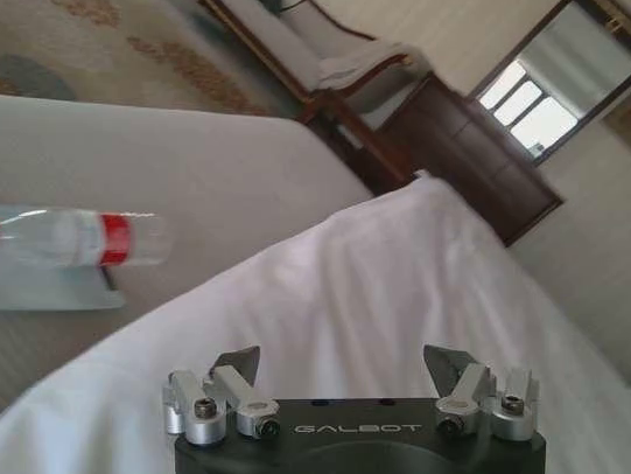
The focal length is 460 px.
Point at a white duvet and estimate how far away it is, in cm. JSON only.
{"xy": [342, 305], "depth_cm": 49.1}
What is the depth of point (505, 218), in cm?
293.9
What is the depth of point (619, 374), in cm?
331.5
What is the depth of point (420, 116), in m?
2.984
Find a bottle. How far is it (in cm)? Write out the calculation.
Pixel: (49, 238)
Opposite edges: (67, 209), (67, 266)
Size in the image = 266 - 209 = 57 px
Actual size ≈ 6.0 cm
Depth = focal length · actual size / size in the image = 460 · 6.0 / 57 = 48.4 cm
